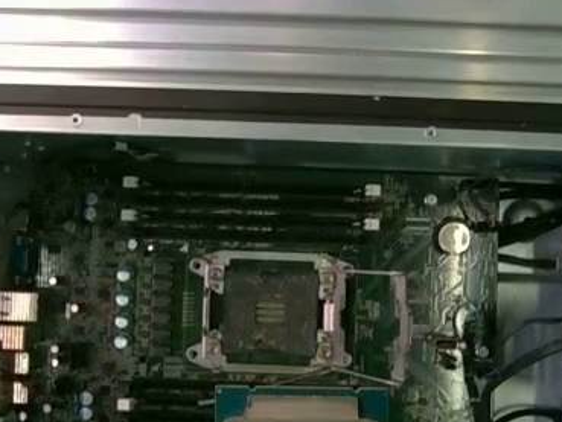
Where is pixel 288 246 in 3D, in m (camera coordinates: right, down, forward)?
(0.005, 0.022, 0.380)

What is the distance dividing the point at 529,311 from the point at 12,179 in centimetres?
32.5

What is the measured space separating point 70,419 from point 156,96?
0.238 m

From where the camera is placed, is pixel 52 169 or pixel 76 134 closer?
pixel 76 134

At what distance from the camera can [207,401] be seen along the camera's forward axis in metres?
0.370

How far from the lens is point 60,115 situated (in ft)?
0.763

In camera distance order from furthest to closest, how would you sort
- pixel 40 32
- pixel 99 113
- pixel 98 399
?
1. pixel 40 32
2. pixel 98 399
3. pixel 99 113

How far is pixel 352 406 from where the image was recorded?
156mm

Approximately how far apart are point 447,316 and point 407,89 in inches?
5.99

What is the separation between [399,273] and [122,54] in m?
0.233

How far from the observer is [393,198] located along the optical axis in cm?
38.5

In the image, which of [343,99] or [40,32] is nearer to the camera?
[343,99]

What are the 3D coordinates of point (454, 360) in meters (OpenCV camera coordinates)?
(0.109, 0.094, 0.377)

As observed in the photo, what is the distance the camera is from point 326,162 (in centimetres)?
36.3

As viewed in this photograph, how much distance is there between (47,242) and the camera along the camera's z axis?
377mm

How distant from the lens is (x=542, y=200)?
0.403 metres

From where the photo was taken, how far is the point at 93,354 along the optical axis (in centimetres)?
37.3

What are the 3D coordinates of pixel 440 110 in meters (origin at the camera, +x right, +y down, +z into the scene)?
(0.061, -0.039, 0.236)

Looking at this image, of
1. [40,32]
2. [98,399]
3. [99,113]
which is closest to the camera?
[99,113]

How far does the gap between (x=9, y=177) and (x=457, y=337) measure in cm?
27.8

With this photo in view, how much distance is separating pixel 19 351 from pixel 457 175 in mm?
290

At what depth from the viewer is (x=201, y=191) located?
380 mm

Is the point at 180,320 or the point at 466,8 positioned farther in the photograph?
the point at 466,8
